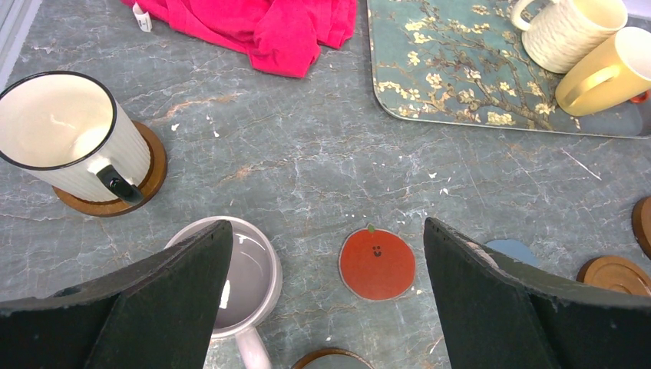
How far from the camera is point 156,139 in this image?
0.361m

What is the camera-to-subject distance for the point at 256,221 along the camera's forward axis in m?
0.362

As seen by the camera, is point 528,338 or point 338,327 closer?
point 528,338

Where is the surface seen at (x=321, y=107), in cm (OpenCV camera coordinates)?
(-1.2, -10.0, 42.4)

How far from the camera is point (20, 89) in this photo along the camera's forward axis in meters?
0.261

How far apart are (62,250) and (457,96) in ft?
1.627

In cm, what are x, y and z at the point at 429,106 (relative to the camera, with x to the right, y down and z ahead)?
(13.3, -10.7, 44.7)

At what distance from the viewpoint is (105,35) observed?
0.406m

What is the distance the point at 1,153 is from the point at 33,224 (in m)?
0.115

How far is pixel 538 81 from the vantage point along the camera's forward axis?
494 millimetres

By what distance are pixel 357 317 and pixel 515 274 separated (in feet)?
0.939

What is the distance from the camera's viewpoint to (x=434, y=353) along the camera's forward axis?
0.346m

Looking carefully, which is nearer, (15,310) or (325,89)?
(15,310)

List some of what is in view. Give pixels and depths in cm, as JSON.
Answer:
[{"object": "red coaster", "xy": [377, 264], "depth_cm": 36.7}, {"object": "brown coaster", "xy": [150, 173], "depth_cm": 34.5}, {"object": "pale lilac mug", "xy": [246, 277], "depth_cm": 33.5}]

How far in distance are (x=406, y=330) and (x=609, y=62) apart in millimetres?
401

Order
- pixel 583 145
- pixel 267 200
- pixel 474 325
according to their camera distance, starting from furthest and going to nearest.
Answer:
pixel 583 145 > pixel 267 200 > pixel 474 325

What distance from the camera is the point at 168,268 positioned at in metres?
0.091

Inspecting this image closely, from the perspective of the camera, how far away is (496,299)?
8.4 cm
